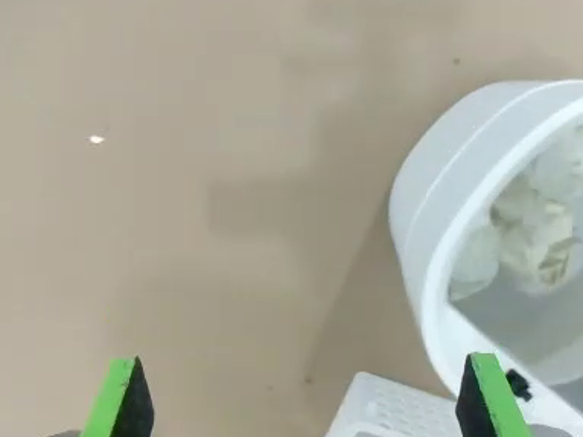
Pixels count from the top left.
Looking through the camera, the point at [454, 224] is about one hundred sixty-seven millimetres away.
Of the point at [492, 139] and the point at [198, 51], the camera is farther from the point at [198, 51].
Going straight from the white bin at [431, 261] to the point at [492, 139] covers forty-eight millimetres.
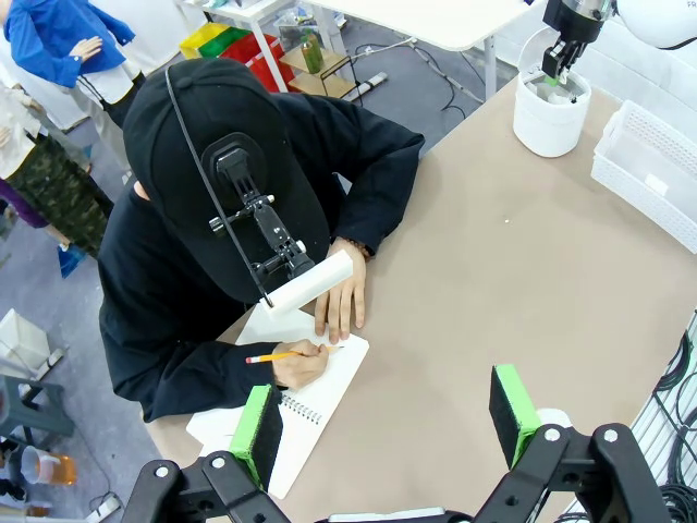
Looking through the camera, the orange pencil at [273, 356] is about five hundred fifty-two millimetres away.
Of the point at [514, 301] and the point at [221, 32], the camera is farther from the point at [221, 32].
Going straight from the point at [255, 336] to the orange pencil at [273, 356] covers one hundred nine millimetres.
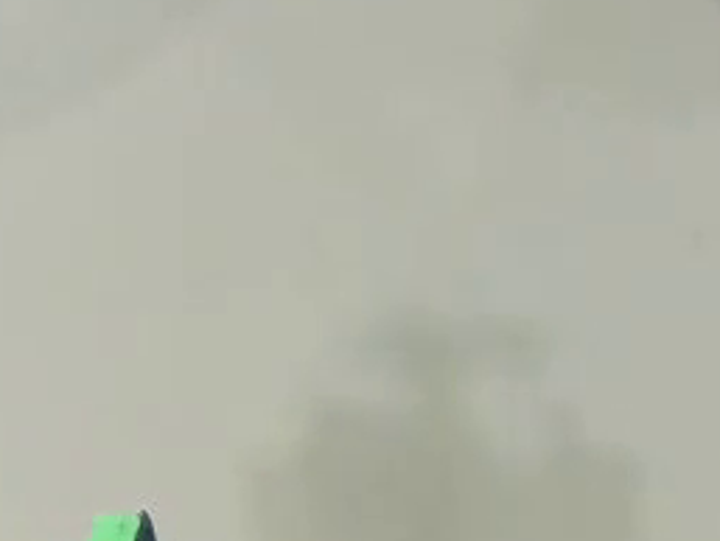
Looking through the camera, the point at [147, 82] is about four hundred seventy-four millimetres away.
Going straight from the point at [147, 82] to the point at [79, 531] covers two hundred nine millimetres.
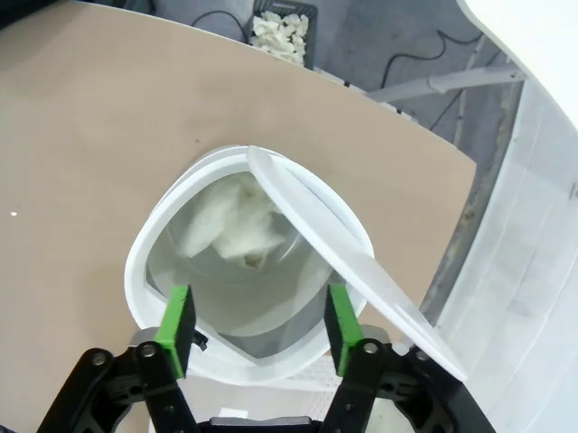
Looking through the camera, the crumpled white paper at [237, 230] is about two hundred forty-four millimetres away.
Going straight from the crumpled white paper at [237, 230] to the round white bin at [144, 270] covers ninety millimetres.
